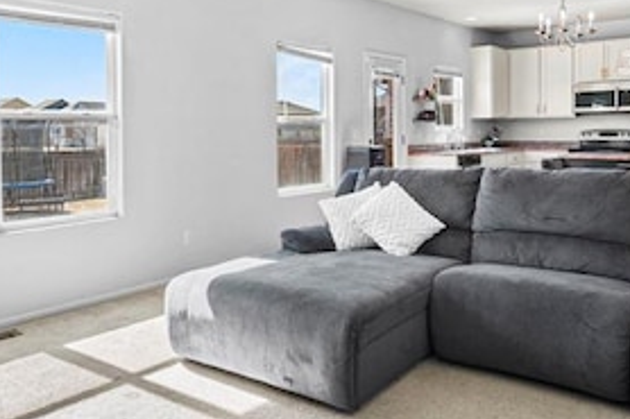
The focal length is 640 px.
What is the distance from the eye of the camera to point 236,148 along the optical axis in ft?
17.5

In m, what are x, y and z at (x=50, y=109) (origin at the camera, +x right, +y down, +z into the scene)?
(-1.73, -0.65, 3.97)

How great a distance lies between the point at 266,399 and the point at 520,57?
7.74 meters

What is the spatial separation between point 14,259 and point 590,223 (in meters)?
3.25

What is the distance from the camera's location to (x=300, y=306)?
2.79 meters

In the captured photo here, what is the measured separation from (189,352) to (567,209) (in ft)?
6.76

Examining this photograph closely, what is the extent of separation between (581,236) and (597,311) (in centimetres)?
62

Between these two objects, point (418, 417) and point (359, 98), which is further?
point (359, 98)

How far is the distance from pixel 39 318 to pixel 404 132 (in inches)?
198

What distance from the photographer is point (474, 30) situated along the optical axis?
9419mm

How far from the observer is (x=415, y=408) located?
2780 millimetres

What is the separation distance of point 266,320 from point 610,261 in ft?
5.65

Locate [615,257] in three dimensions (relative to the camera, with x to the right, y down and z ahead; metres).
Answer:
(1.45, 0.22, 3.27)

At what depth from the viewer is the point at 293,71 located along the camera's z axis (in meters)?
6.05

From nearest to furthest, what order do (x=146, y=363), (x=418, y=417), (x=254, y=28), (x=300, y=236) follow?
(x=418, y=417)
(x=146, y=363)
(x=300, y=236)
(x=254, y=28)

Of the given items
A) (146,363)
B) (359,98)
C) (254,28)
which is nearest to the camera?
(146,363)

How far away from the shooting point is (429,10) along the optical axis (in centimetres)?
779

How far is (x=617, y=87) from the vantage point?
8.43 m

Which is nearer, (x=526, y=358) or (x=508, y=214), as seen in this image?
(x=526, y=358)

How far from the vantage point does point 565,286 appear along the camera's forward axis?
3.00 m

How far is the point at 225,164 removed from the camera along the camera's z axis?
206 inches

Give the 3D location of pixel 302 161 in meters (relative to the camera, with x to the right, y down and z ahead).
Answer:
(-0.15, -0.49, 6.28)

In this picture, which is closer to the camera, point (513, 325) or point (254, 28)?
point (513, 325)
